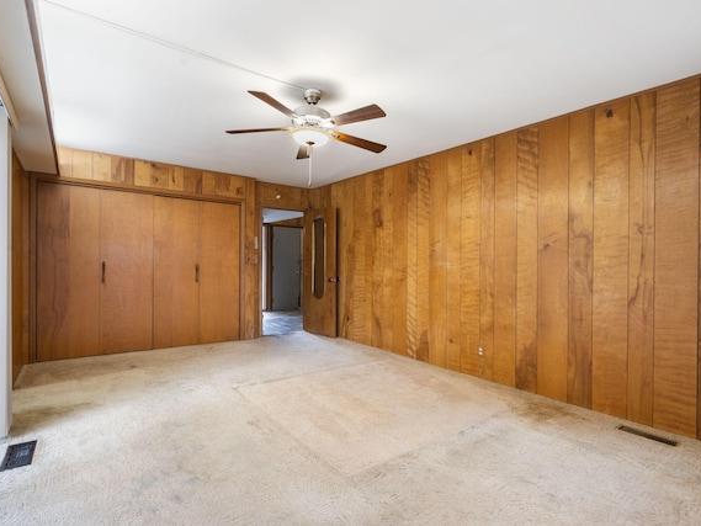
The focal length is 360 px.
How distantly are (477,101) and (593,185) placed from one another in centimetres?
114

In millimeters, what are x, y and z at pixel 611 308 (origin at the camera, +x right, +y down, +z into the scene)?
(1987, 348, 2776)

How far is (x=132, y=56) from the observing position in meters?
2.12

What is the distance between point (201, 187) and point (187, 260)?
1.01 m

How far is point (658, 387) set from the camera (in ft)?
8.37

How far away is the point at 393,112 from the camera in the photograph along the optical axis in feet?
9.71

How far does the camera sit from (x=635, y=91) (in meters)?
2.62

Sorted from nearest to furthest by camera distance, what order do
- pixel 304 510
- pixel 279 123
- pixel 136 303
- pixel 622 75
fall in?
pixel 304 510 → pixel 622 75 → pixel 279 123 → pixel 136 303

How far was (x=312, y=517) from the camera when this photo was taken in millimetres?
1599

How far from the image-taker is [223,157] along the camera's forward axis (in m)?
4.21

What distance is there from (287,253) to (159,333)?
4439mm

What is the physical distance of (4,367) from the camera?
2.17m

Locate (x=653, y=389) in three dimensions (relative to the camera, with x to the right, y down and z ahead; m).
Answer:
(2.13, 0.89, 2.57)

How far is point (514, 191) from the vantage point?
133 inches

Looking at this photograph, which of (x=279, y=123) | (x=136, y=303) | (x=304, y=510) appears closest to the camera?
(x=304, y=510)

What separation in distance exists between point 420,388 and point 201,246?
11.3ft

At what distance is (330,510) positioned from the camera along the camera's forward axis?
1.65 meters

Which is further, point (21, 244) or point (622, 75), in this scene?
point (21, 244)

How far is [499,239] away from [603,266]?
88 centimetres

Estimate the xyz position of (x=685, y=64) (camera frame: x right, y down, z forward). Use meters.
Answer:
(2.08, -1.23, 2.28)

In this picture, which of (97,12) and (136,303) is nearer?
(97,12)

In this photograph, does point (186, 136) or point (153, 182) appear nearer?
point (186, 136)

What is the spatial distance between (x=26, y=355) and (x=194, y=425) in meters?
2.78
